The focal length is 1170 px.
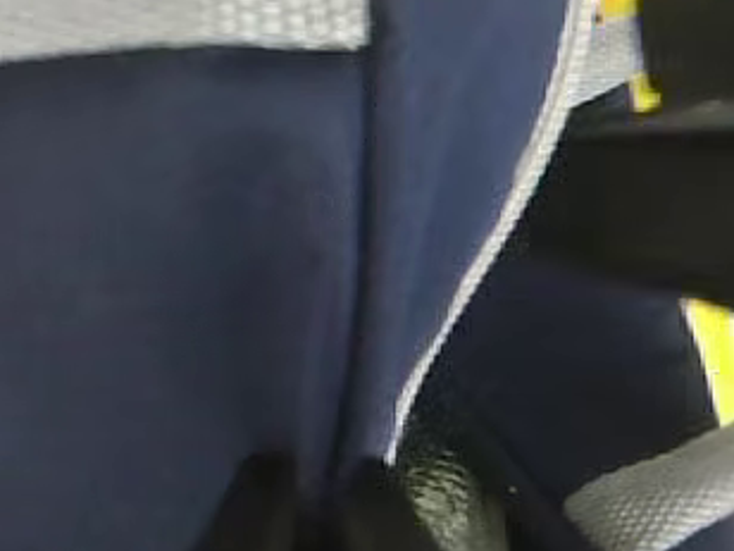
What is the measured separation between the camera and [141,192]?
118 mm

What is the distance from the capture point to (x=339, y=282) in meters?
0.109

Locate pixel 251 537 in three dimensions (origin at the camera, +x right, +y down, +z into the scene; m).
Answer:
(-0.010, 0.022, 0.096)

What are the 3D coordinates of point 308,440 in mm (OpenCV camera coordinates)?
(-6, 16, 112)

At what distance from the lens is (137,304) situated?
0.394 ft

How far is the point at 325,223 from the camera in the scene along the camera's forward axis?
109 millimetres

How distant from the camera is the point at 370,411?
0.110 meters

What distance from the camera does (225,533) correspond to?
0.319 ft

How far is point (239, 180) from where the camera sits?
0.113 metres

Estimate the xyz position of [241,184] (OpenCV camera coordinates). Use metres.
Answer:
(-0.012, -0.009, 0.113)

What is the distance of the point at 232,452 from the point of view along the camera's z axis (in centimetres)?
11.7

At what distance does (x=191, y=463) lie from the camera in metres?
0.119

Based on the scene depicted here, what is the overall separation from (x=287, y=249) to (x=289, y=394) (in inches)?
0.56
